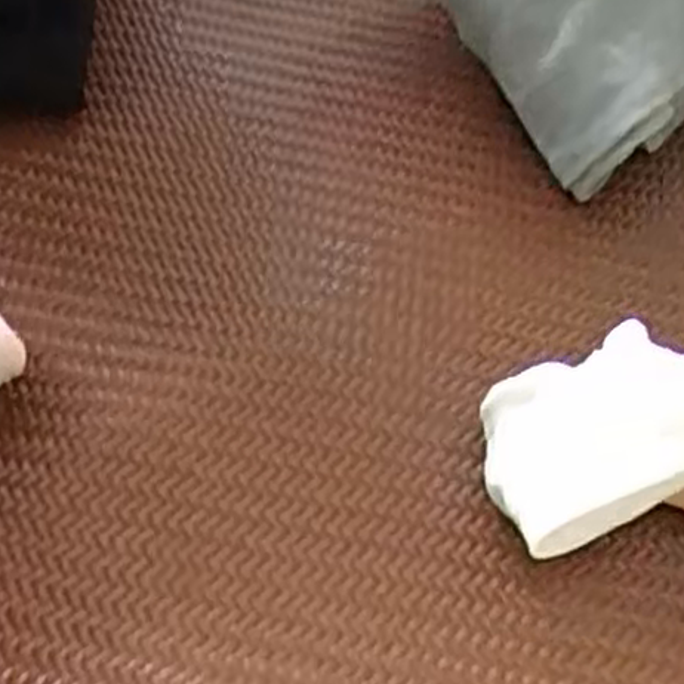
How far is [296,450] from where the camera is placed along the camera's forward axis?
42.2cm

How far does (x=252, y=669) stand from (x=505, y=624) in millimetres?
94

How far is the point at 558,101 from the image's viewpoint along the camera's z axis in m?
0.50

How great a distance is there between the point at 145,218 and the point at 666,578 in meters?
0.26

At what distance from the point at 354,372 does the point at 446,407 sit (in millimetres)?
39

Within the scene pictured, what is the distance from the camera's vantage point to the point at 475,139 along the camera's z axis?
1.713 feet

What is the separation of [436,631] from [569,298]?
0.544 ft

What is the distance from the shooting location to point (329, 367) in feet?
1.44

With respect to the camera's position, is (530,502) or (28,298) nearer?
(530,502)

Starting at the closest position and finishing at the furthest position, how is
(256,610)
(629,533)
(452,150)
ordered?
(256,610) → (629,533) → (452,150)

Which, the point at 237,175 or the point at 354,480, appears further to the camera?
the point at 237,175

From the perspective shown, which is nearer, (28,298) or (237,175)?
(28,298)

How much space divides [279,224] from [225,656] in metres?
0.19

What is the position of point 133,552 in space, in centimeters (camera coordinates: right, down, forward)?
(-7.6, 7.7, 39.0)

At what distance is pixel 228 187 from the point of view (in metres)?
0.49

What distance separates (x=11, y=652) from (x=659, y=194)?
13.75 inches

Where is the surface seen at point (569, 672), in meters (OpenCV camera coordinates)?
(0.079, 0.116, 0.388)

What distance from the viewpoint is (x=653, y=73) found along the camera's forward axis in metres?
0.50

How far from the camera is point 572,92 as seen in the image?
49.3cm

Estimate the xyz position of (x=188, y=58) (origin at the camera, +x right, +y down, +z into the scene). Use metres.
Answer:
(-0.076, -0.140, 0.539)

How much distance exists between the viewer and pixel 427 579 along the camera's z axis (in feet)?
1.32

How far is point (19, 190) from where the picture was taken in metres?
0.47

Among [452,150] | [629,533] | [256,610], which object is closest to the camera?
[256,610]
